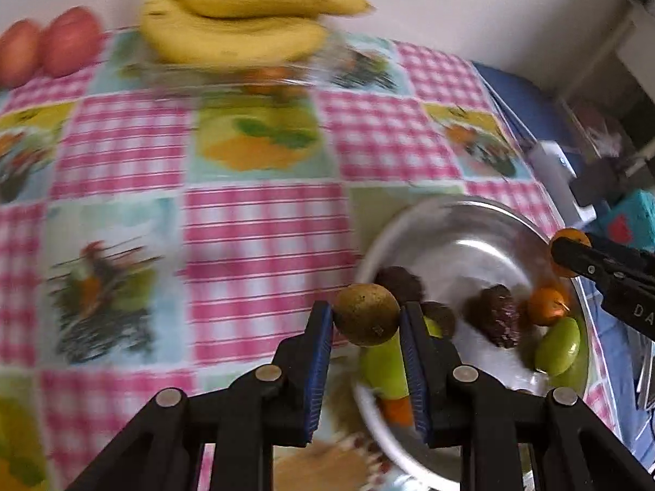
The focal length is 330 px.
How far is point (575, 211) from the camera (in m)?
0.34
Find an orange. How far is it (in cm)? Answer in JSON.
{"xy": [547, 306], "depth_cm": 24.8}
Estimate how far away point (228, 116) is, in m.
0.26
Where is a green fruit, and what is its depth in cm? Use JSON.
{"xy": [556, 353], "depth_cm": 22.5}
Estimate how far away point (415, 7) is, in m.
0.37
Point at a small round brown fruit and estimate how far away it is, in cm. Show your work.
Position in the image: (363, 309)
Edges: (366, 283), (366, 346)
Size in pixels = 346 − 283 = 63 px
Physical size ≈ 2.4 cm
Distance = focal length × physical size / size in pixels = 330 × 2.4 / 63 = 12.6 cm
